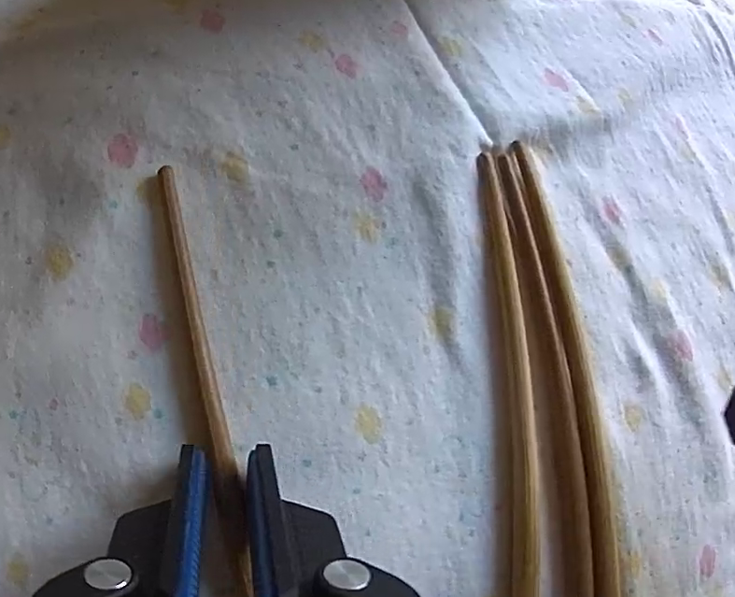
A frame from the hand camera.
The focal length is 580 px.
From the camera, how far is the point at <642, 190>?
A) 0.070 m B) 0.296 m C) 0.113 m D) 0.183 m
D)
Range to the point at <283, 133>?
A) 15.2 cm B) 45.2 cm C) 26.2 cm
A)
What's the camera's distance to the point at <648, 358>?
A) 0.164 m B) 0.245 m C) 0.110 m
A)
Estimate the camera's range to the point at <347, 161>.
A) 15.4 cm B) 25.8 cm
A)
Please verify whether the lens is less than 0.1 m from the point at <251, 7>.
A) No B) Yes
A)
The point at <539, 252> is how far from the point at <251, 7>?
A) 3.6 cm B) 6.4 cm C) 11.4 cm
C)
